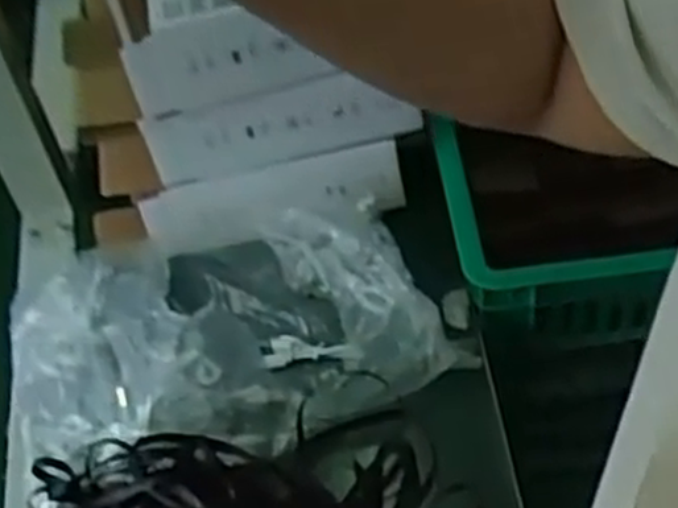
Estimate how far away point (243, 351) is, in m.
0.692
